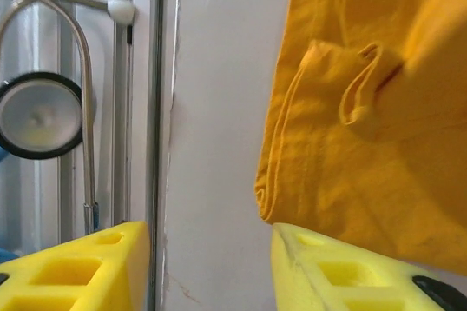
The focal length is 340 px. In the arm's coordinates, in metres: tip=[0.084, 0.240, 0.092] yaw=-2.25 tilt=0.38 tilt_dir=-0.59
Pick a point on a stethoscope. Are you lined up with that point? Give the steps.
Stethoscope: pixel (37, 115)
Where the gripper would land: (215, 168)
Gap right in the picture ≈ -0.089 m
Gap up in the picture ≈ 0.027 m
Picture right, in the arm's axes = (cos(yaw), sin(yaw)) = (cos(-2.25), sin(-2.25)) = (-0.628, -0.778)
Picture up, in the arm's axes = (-sin(yaw), cos(yaw)) = (0.778, -0.628)
Move = gap right × picture right + gap up × picture up = -0.089 × (-0.628, -0.778) + 0.027 × (0.778, -0.628) = (0.077, 0.052) m
New position = tip + move = (0.084, 0.240) + (0.077, 0.052) = (0.161, 0.292) m
Distance to move = √(0.077² + 0.052²) = 0.093 m
Lined up (within 0.02 m)? 0.093 ≥ 0.02, so no
